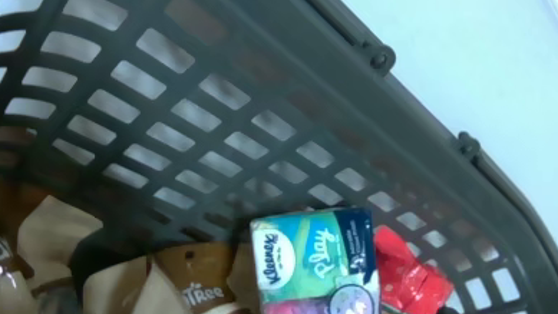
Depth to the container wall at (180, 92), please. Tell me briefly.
Somewhere near 23.8 centimeters.

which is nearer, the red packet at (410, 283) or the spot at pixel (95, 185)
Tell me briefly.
Going with the spot at pixel (95, 185).

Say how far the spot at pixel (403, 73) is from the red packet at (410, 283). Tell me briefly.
Roughly 15.6 centimeters.

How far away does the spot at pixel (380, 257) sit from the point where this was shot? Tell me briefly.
The spot at pixel (380, 257) sits about 34.5 centimeters away.

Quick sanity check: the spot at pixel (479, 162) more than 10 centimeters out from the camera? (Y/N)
Y.

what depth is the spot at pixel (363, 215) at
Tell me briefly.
Roughly 29.4 centimeters from the viewpoint.

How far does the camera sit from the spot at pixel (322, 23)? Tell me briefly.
Roughly 21.5 centimeters.

